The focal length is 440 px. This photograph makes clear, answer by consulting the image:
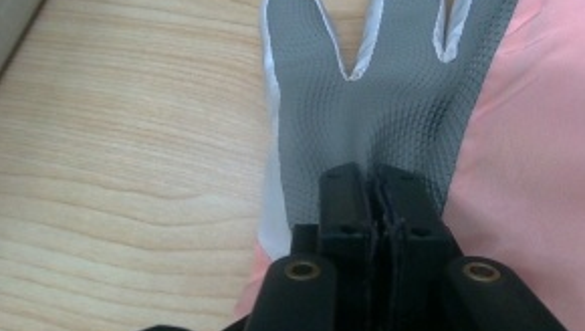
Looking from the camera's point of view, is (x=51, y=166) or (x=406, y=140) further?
(x=51, y=166)

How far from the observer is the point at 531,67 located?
0.12 metres

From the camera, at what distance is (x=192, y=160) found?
0.16 metres

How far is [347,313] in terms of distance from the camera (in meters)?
0.08

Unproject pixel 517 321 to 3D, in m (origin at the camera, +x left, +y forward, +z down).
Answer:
(-0.032, 0.058, 0.022)

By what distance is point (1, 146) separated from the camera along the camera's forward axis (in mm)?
187

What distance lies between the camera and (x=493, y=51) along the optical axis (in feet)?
0.43

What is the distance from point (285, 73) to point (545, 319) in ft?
0.37

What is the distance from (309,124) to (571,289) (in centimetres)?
8.2

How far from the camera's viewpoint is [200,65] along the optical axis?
181 millimetres

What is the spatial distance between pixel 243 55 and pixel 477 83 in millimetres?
92

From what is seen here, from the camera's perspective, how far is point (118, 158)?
0.559 ft

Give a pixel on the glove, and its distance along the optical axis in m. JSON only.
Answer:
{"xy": [523, 172], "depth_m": 0.108}

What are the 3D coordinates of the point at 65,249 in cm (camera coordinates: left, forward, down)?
(7.9, 15.8, 3.0)

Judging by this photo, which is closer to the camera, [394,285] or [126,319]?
[394,285]

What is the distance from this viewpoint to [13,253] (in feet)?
0.53

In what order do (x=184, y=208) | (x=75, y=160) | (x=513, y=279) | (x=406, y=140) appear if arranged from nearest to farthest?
(x=513, y=279) → (x=406, y=140) → (x=184, y=208) → (x=75, y=160)
